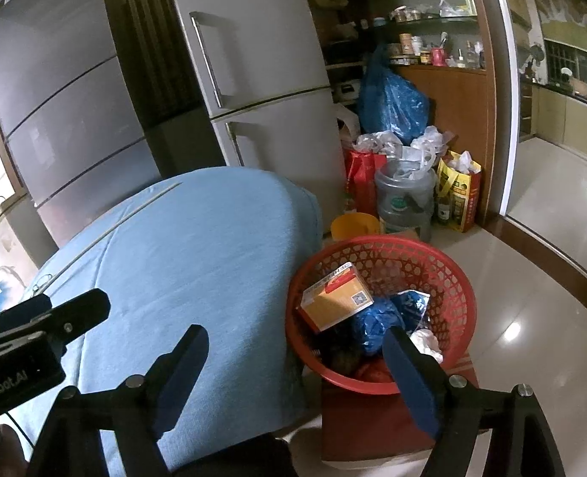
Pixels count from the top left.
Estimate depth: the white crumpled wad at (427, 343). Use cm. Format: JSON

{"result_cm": 26.7}

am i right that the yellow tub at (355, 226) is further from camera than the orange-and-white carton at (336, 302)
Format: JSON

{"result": true}

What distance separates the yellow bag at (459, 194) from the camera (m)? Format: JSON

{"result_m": 1.017}

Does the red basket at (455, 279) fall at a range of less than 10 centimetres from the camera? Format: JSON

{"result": false}

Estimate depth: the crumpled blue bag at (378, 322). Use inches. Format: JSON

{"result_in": 11.2}

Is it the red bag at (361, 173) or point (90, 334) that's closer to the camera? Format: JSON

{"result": "point (90, 334)"}

